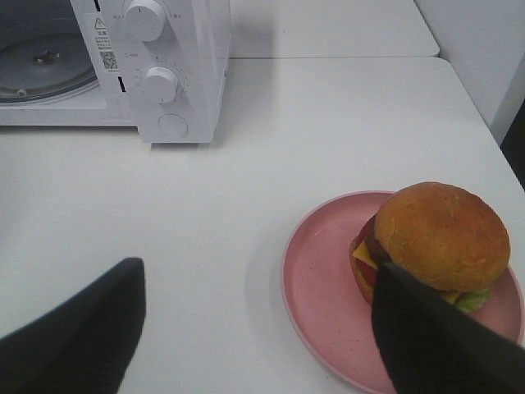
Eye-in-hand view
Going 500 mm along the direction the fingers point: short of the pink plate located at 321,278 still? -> no
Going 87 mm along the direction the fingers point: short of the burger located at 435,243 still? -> yes
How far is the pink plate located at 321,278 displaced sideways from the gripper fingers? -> right 0.059 m
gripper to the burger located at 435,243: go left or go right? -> right
